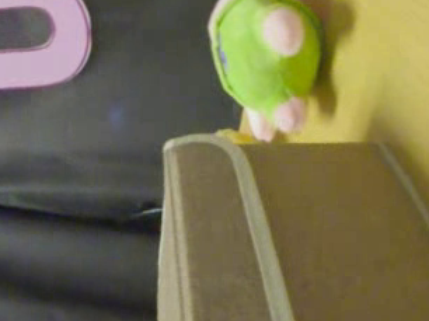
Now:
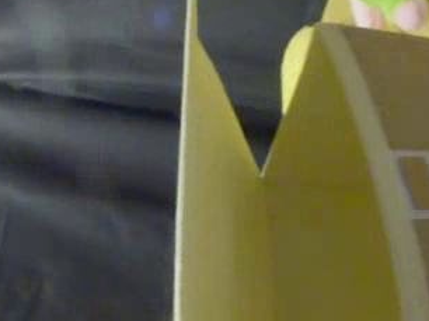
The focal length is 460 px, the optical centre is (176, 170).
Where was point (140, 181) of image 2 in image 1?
[82, 285]
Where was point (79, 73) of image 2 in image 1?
[21, 185]
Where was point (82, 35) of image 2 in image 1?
[21, 148]
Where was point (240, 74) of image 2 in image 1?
hidden
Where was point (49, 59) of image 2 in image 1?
out of view
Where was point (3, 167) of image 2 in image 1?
out of view
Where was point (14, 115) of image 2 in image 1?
out of view
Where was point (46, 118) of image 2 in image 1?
out of view
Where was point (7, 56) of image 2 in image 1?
out of view
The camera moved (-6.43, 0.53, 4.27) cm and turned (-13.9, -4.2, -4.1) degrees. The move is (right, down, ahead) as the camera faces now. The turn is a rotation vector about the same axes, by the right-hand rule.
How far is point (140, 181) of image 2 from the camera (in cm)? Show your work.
Same point in image 1: (82, 285)
Lens distortion: too large to triangulate
Depth by eye: about 102.1 cm
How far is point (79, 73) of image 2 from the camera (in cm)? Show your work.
Same point in image 1: (21, 185)
Lens distortion: too large to triangulate
Depth by eye: about 109.3 cm
